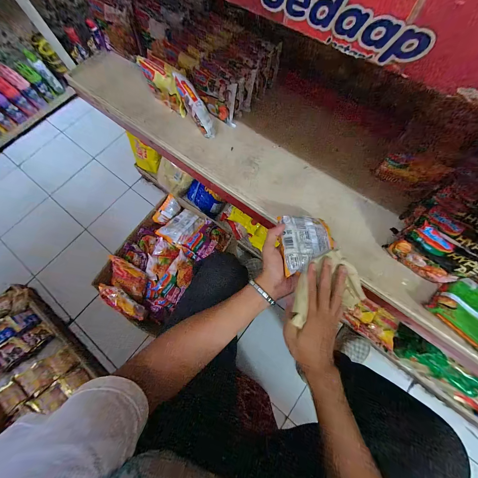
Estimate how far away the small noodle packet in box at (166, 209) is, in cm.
68.2
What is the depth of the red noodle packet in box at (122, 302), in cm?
53.9
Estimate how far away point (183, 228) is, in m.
0.650
